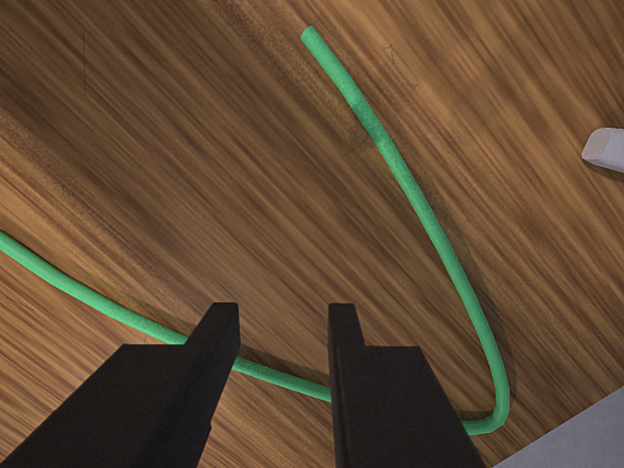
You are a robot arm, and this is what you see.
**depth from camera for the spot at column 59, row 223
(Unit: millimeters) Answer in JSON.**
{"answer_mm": 147}

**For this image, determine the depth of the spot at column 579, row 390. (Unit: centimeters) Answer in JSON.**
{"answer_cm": 17.1}

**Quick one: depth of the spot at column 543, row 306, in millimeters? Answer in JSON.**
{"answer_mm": 157}

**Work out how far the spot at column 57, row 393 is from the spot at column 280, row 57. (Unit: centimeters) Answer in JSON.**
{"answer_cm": 21.8}

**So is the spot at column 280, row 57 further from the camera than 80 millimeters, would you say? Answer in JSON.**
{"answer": true}

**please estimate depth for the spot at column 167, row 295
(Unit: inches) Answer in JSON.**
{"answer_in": 6.2}

